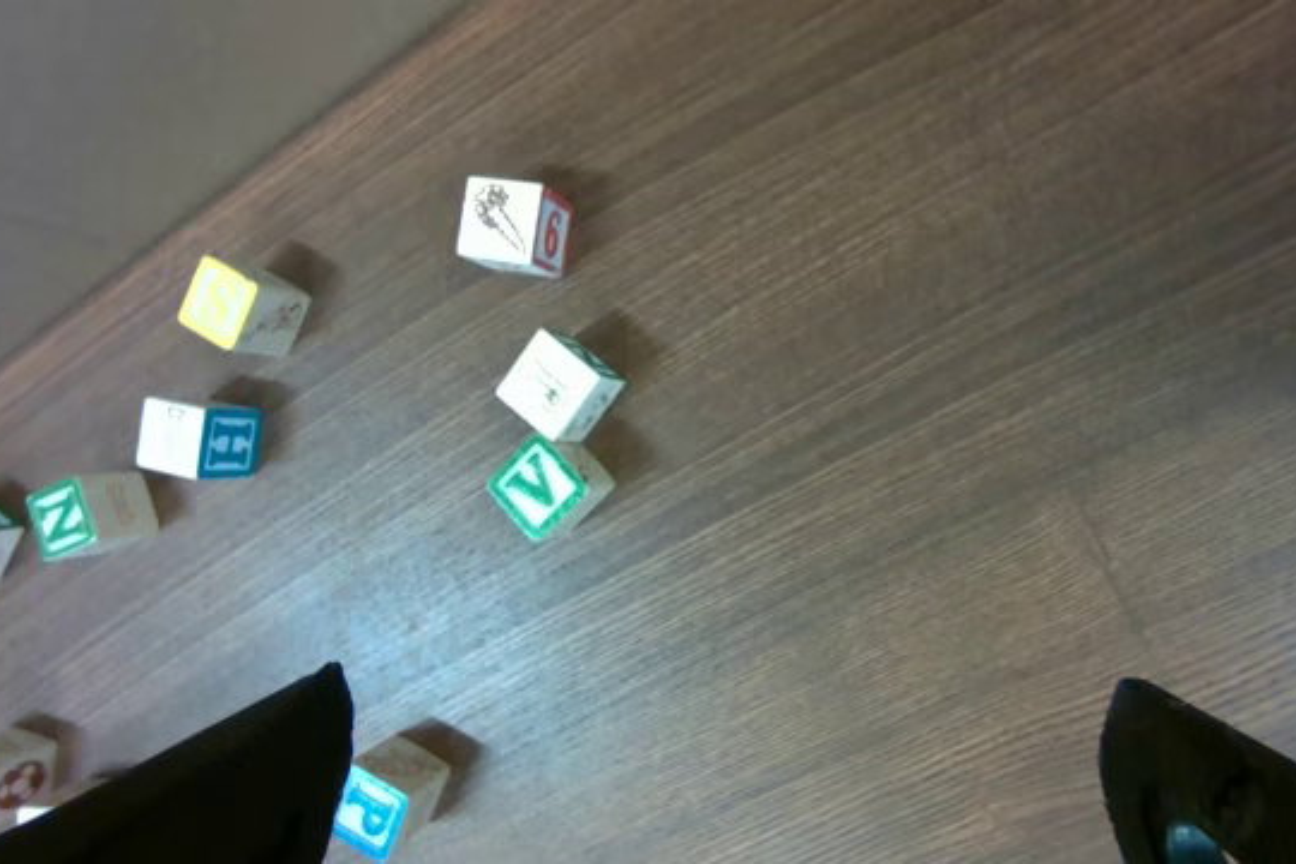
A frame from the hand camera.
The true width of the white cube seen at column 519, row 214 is 3.9 cm.
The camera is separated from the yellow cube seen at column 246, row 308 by 30.5 cm.
